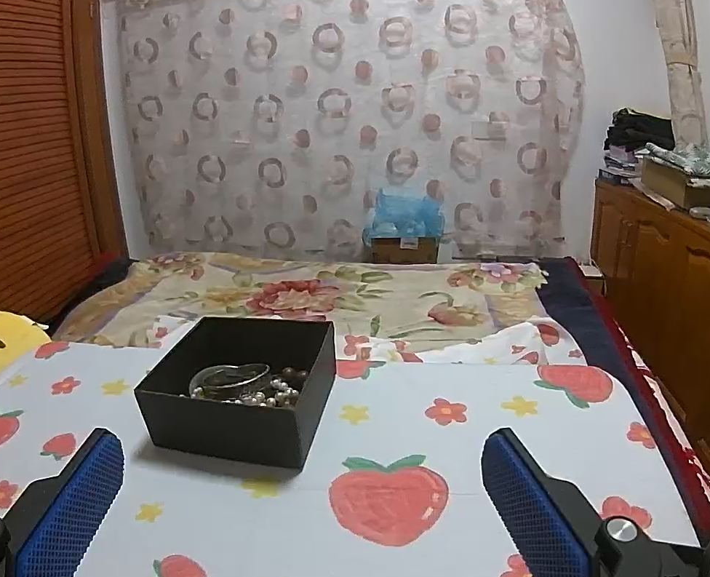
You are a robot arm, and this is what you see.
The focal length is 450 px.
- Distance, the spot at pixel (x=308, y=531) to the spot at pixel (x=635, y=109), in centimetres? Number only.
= 239.4
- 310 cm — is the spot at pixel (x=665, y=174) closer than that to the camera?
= yes
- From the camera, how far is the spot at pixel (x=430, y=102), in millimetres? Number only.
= 1981
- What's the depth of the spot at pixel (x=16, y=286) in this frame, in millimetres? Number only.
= 943
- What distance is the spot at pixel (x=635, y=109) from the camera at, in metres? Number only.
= 1.817
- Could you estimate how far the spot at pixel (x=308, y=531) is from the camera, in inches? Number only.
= 9.9
